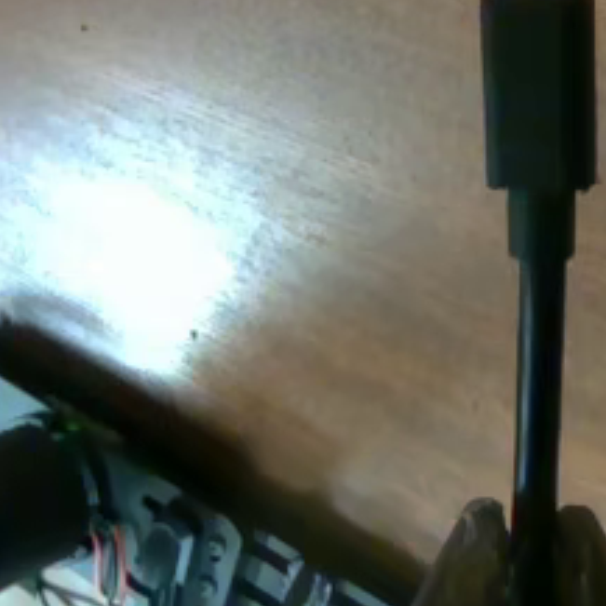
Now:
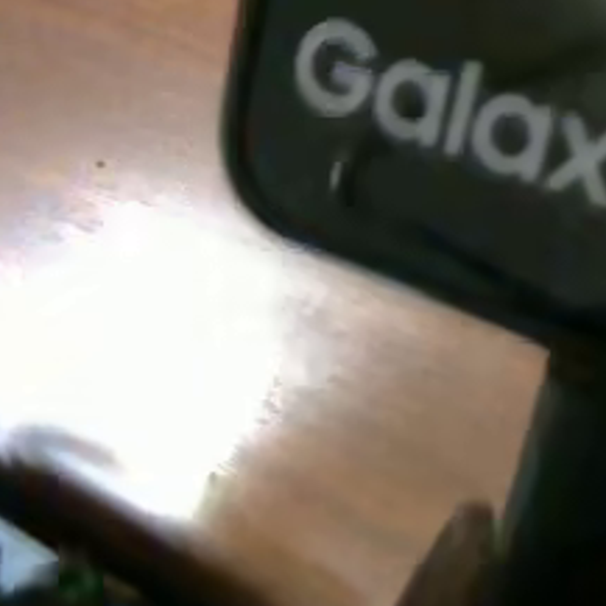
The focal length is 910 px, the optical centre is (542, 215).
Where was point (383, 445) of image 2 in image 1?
[358, 299]
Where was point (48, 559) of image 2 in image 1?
[36, 408]
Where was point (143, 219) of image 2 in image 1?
[126, 81]
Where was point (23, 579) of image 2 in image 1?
[11, 424]
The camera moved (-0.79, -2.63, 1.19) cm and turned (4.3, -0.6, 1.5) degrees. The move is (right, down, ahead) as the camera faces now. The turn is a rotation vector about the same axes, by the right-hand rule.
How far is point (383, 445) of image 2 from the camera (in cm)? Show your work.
Same point in image 1: (358, 299)
Lens distortion: small
With the camera's turn undone = (358, 299) rotated by (-4.3, 0.6, -1.5) degrees = (369, 373)
Shift in y = 373 − 445 = -72 px
Pixels from centre = 373 − 215 = 158 px
Depth = (focal length × move down − pixels from centre × move ahead) / shift = (910 × (-2.63) − 158 × 1.19) / (-72) = (-2393.3 − 188.02) / (-72) = -2581.32 / (-72) = 35.9 cm
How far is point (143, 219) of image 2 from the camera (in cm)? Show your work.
Same point in image 1: (126, 81)
Lens distortion: small
With the camera's turn undone = (126, 81) rotated by (-4.3, 0.6, -1.5) degrees = (138, 161)
Shift in y = 161 − 219 = -58 px
Pixels from centre = 161 − 215 = -54 px
Depth = (focal length × move down − pixels from centre × move ahead) / shift = (910 × (-2.63) − (-54) × 1.19) / (-58) = (-2393.3 − (-64.26)) / (-58) = -2329.04 / (-58) = 40.2 cm
